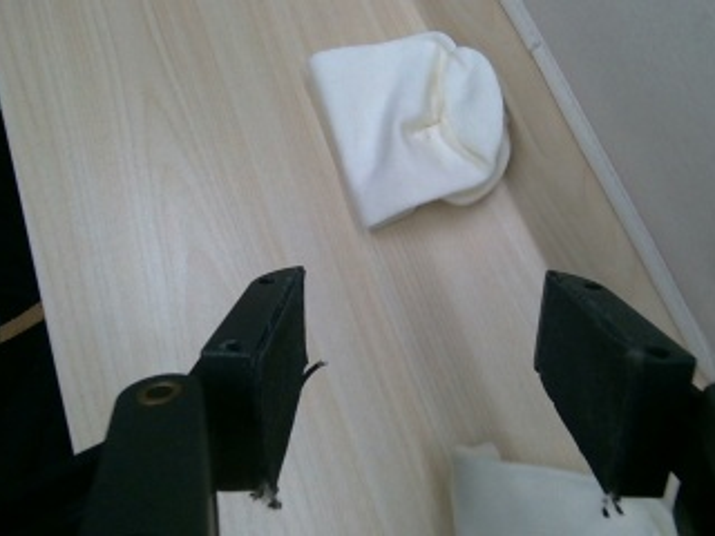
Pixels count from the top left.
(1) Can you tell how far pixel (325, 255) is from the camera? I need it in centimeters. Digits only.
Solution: 21.0
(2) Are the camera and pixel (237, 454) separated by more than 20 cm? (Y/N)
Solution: N
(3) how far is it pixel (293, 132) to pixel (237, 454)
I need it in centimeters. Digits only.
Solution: 17.9
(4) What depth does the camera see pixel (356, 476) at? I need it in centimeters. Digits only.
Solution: 18.7
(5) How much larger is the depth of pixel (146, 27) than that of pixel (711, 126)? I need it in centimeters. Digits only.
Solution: 10.5
